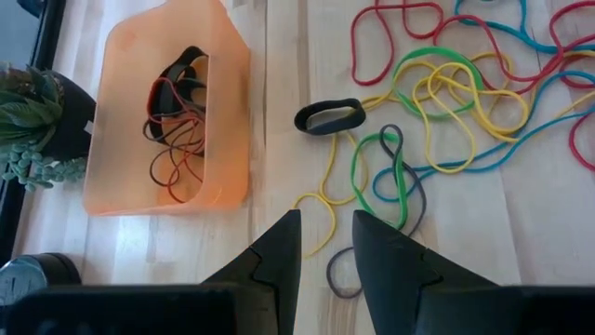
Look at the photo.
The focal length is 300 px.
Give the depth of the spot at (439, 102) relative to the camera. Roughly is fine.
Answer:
22 cm
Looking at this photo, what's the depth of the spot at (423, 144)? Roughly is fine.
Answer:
22 cm
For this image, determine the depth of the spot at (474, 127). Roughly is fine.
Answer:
21 cm
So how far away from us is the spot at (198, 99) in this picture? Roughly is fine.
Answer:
31 cm
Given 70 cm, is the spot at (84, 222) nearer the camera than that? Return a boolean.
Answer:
true
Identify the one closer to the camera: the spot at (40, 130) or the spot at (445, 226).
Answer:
the spot at (445, 226)
